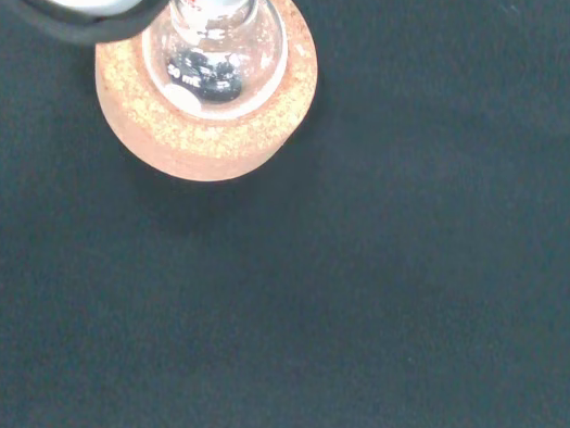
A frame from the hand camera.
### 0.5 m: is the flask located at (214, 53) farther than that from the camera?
No.

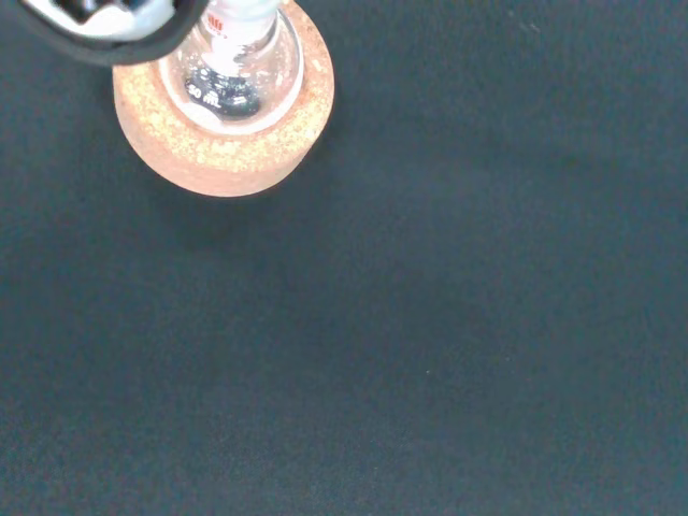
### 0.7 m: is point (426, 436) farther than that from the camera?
No.

